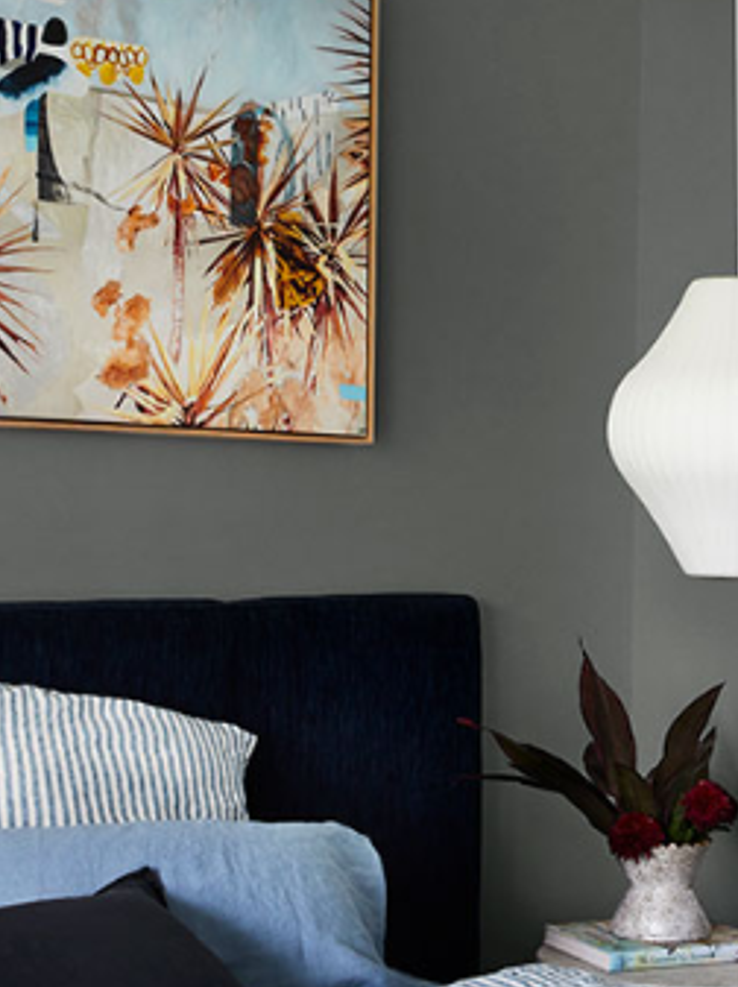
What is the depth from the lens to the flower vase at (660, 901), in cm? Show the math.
Edges: (610, 924), (710, 924)
Real size parallel to the image plane ≈ 17.2 cm
Size in pixels = 710 − 610 = 100 px
Focal length ≈ 2150 px
Depth = focal length × real size ÷ size in pixels = 2150 × 17.2 ÷ 100 = 369.8 cm
